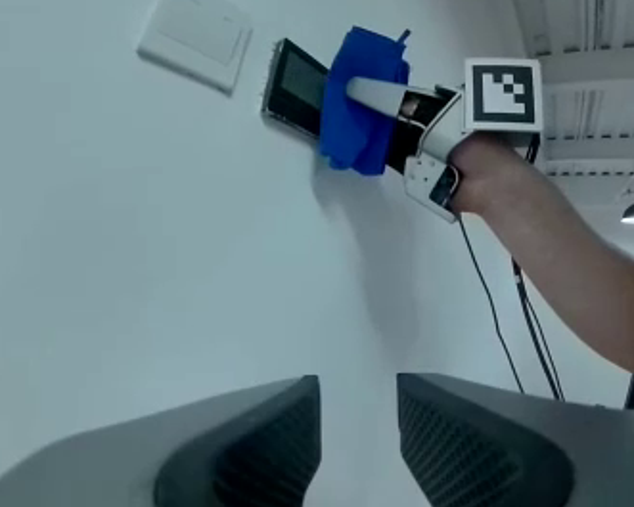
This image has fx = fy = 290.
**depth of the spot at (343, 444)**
39.6 cm.

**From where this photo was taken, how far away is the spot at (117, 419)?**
19.9 cm.

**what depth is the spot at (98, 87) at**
17.3 cm.

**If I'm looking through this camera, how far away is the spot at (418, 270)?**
51.7 cm.

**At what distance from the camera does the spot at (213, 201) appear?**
25.1 cm.

